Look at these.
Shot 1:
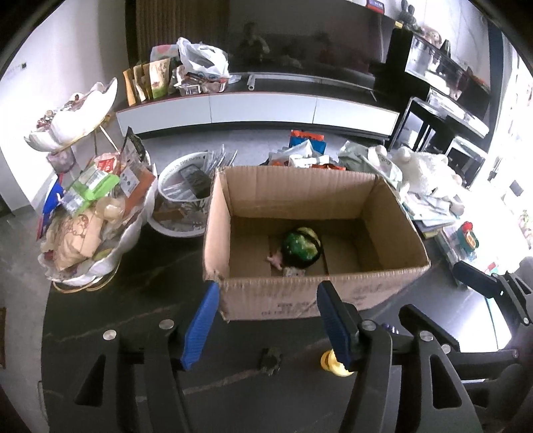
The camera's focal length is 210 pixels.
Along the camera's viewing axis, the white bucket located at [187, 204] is 32 centimeters out.
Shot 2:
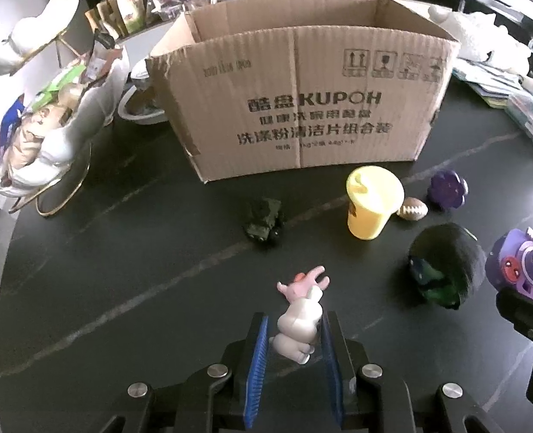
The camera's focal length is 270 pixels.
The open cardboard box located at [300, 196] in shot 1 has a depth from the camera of 27 centimeters.
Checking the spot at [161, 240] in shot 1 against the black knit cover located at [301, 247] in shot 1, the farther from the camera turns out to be the spot at [161, 240] in shot 1.
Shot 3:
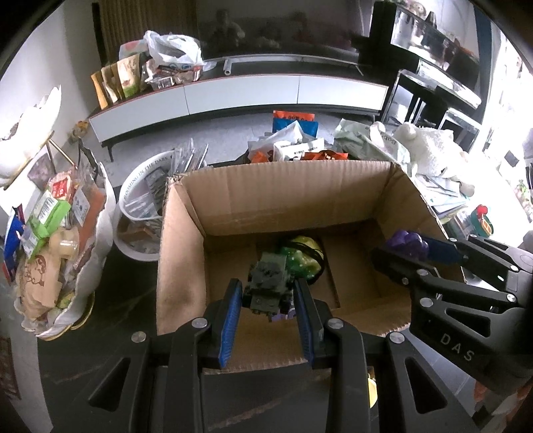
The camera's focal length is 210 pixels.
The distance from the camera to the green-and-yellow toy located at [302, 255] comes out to 22 centimeters.
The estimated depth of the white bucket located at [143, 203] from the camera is 26 centimeters.
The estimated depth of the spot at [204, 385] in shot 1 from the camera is 22 centimeters.
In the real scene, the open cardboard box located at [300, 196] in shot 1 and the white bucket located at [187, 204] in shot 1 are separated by 18 centimeters, point to point.
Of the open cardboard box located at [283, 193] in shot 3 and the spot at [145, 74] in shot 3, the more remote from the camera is the spot at [145, 74] in shot 3.
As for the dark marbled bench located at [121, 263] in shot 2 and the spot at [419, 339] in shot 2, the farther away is the dark marbled bench located at [121, 263] in shot 2.
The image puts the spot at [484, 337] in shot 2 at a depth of 16 centimeters.
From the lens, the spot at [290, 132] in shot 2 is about 22 centimeters away.
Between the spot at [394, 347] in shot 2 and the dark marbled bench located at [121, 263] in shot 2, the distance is 27 centimeters.
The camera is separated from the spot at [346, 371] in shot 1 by 19 centimeters.
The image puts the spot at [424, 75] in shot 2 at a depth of 17 centimeters.
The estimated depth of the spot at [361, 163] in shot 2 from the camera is 26 centimeters.
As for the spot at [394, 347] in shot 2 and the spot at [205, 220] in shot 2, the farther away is the spot at [205, 220] in shot 2.
